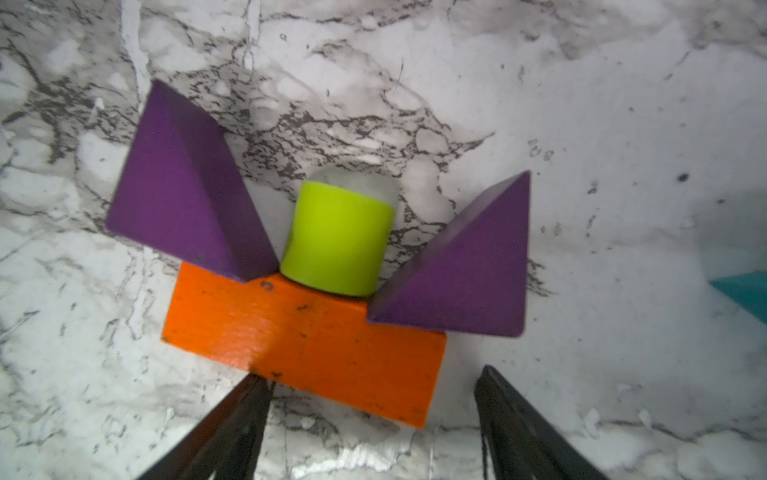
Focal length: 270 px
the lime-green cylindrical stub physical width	3 centimeters
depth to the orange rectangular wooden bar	9 centimeters
